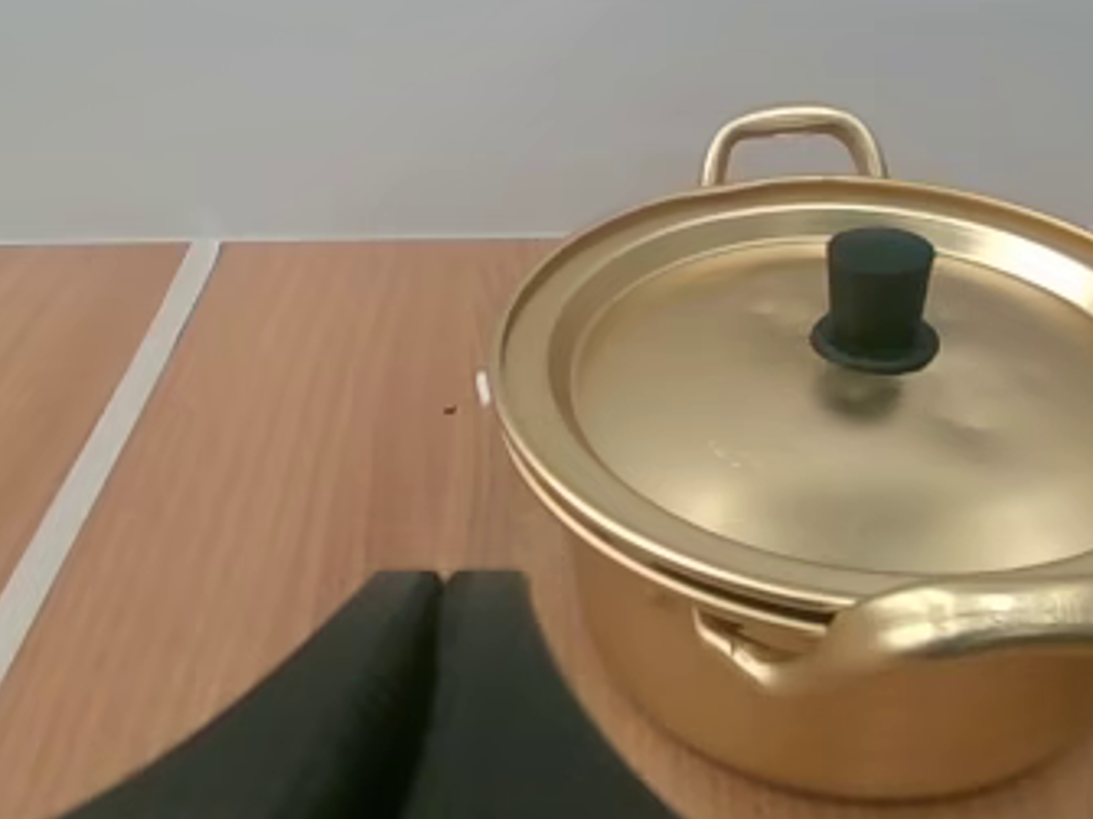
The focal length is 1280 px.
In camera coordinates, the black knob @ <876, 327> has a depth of 27.4 cm.
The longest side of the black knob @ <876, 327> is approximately 3.1 cm.
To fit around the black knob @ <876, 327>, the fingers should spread 2.1 cm.
